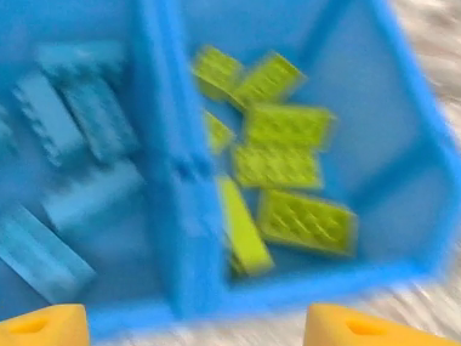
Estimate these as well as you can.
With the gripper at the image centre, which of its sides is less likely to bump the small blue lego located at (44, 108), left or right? right
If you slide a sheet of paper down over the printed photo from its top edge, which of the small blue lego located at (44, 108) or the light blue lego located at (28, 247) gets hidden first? the small blue lego
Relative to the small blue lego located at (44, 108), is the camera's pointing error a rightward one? yes
